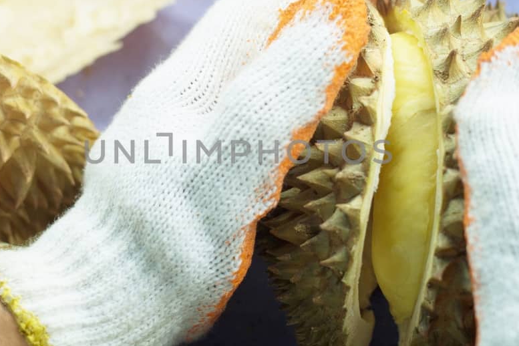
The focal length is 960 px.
Quick question, how long is the durian pulp segment located at column 407, row 180 in metres? Leave out the unit.
0.105
Work out how far the white knitted glove located at column 189, row 187 is from the camera's viewpoint. [metres] Leave out the unit.
0.331
